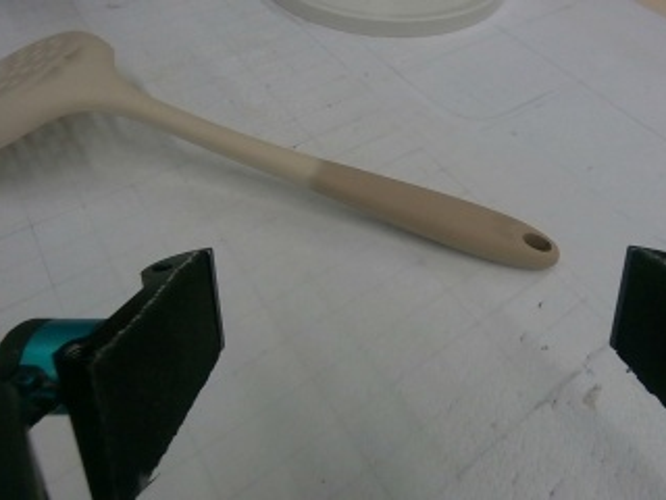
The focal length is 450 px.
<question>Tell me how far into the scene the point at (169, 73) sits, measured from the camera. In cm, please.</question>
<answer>approx. 29.0 cm</answer>
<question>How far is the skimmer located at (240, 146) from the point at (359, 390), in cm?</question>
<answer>approx. 12.1 cm</answer>
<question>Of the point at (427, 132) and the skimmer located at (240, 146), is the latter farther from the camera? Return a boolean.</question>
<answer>false</answer>
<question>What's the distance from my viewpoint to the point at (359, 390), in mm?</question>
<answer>approx. 174 mm</answer>
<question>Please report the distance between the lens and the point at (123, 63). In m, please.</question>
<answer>approx. 0.296 m</answer>
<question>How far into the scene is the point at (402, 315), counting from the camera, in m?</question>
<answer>approx. 0.192 m</answer>
